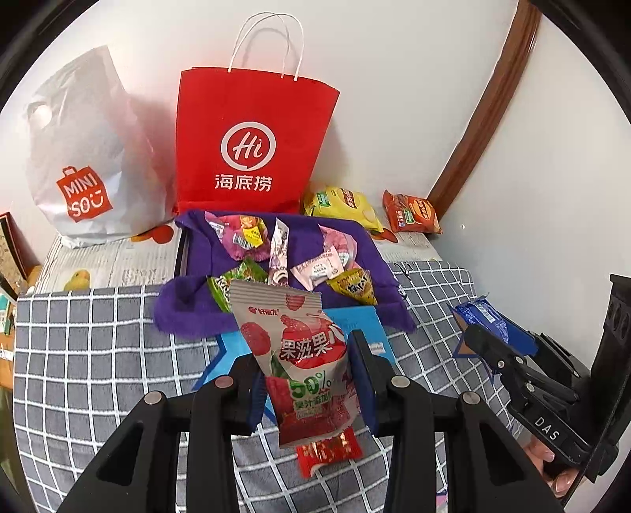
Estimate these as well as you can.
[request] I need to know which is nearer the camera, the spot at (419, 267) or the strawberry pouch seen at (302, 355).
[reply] Checking the spot at (419, 267) against the strawberry pouch seen at (302, 355), the one with less depth is the strawberry pouch seen at (302, 355).
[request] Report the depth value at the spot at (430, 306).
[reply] Relative to the camera, the spot at (430, 306) sits at a depth of 426 millimetres.
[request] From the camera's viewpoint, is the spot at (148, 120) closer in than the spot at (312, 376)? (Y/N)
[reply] N.
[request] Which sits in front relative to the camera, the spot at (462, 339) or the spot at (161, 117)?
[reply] Of the spot at (462, 339) and the spot at (161, 117), the shallower in depth is the spot at (161, 117).
